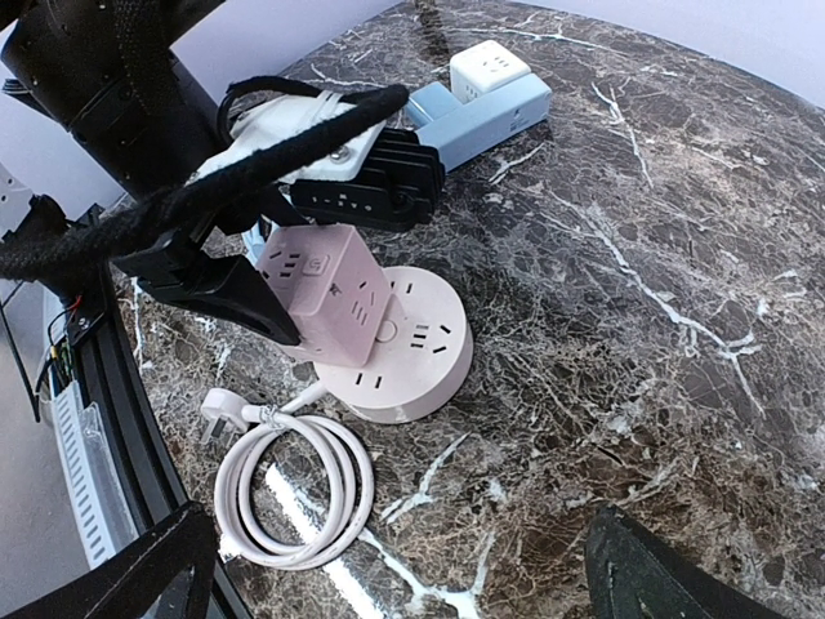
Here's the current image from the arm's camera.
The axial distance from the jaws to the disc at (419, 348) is 16.0 cm.
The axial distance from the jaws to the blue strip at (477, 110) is 32.2 cm.
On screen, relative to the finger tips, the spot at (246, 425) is higher.
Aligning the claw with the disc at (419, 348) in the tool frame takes 1.0 cm right and 4.3 cm down.
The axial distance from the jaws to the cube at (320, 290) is 13.6 cm.
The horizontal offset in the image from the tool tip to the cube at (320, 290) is 4.0 cm left.
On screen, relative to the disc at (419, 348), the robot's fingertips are lower.
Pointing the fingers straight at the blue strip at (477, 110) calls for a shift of 6.4 cm right and 9.2 cm up.
